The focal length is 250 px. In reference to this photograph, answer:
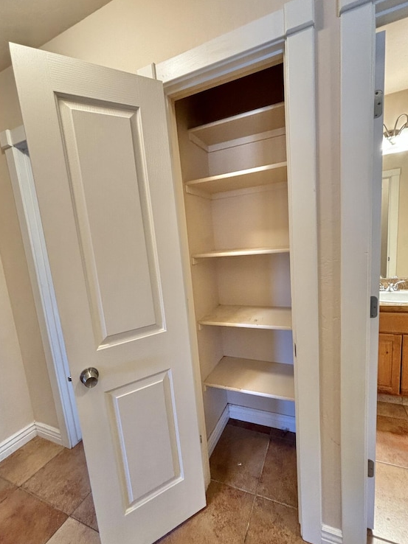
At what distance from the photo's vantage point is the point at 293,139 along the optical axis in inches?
36.1

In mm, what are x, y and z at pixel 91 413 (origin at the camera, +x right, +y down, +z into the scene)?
(-453, 572, 979)

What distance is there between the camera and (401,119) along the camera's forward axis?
2042 millimetres

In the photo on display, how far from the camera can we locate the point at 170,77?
107 cm

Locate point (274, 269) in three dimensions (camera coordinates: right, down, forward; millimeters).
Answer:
(474, -12, 1678)

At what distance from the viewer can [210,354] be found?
5.63 ft

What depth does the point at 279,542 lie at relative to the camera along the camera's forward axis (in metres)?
1.13

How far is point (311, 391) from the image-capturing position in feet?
3.30

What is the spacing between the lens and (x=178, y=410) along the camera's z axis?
3.85ft

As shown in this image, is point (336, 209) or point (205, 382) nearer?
point (336, 209)

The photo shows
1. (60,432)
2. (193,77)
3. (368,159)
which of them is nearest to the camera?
(368,159)

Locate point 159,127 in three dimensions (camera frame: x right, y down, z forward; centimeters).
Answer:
(-18, -60, 107)

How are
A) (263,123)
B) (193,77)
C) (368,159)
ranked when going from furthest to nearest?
(263,123), (193,77), (368,159)

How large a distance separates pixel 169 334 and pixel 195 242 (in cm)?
63

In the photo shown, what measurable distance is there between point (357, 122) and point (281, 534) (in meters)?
1.80

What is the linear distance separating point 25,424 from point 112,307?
1.75 metres

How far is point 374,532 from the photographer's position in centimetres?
114

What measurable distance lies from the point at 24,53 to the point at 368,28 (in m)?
1.09

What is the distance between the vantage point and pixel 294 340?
1027 millimetres

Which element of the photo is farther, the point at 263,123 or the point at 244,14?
the point at 263,123

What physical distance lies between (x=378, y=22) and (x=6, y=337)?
259cm

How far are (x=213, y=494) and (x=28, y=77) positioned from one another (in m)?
2.10

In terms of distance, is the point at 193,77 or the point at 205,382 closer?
the point at 193,77
